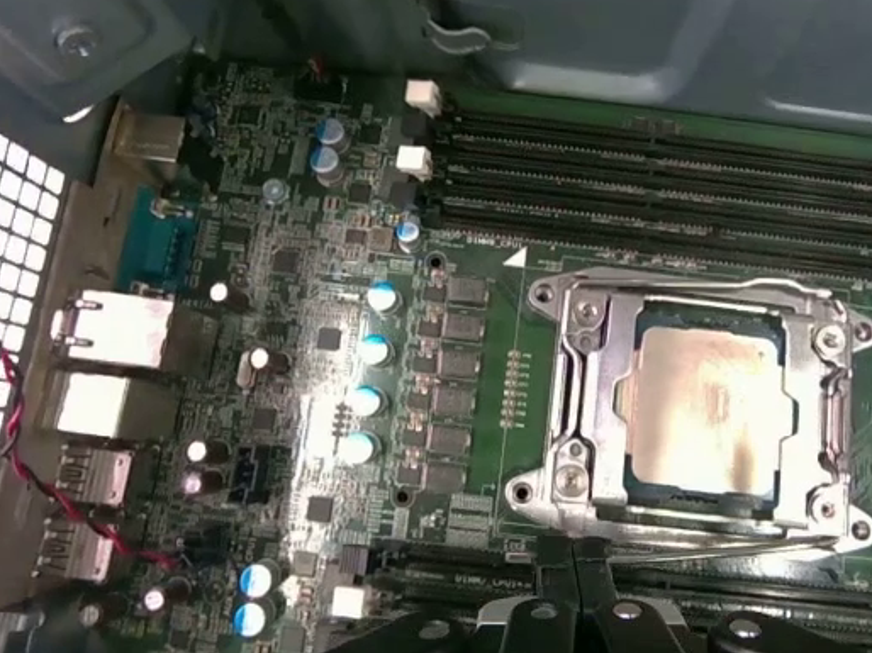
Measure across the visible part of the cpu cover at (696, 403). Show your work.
Physical span ≈ 7.4 cm
Edge pixels: (687, 549), (704, 282)
Apparent span = √((704 - 687)² + (549 - 282)²) = 268 px
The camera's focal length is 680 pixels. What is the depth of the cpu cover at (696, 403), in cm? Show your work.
Distance from the camera = focal length · physical span / apparent span = 680 · 7.4 / 268 = 18.8 cm
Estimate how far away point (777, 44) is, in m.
0.174
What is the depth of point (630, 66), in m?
0.198
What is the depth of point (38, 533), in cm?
15.9
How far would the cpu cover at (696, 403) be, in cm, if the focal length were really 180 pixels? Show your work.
Distance from the camera = focal length · physical span / apparent span = 180 · 7.4 / 268 = 5.0 cm
